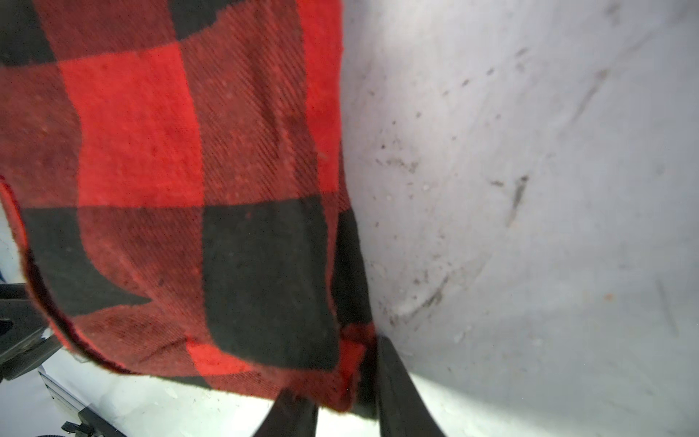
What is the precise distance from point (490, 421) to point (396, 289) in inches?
2.12

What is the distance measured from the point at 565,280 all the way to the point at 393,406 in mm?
55

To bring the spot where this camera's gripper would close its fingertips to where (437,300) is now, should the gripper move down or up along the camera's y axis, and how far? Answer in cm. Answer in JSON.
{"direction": "up", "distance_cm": 2.3}

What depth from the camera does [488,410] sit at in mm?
84

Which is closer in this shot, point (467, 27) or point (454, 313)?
point (467, 27)

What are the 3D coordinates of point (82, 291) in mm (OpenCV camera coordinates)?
(-91, 25, 84)

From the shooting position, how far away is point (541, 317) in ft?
0.23

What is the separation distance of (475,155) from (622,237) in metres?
0.04

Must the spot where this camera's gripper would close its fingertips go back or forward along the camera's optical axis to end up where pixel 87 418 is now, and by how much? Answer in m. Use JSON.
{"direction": "forward", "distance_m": 0.257}

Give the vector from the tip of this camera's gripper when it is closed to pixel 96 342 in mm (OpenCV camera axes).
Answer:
(-98, -2, 3)

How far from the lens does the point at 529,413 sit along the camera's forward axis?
0.08m

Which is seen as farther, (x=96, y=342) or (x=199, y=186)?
(x=96, y=342)

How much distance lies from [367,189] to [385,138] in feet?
0.05

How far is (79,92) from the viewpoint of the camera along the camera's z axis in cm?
7.2

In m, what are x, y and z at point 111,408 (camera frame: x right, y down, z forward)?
(-0.303, 0.237, 0.316)

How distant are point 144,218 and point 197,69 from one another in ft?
0.14

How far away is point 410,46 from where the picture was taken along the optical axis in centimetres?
6.5

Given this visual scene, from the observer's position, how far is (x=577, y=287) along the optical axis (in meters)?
0.06

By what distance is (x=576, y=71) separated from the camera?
53 millimetres

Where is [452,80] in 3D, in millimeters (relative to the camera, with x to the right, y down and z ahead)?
(27, -32, 63)

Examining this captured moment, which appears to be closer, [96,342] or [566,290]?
[566,290]

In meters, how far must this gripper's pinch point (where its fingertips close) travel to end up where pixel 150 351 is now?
0.08

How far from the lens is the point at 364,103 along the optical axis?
0.07 meters

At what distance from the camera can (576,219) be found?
60 millimetres
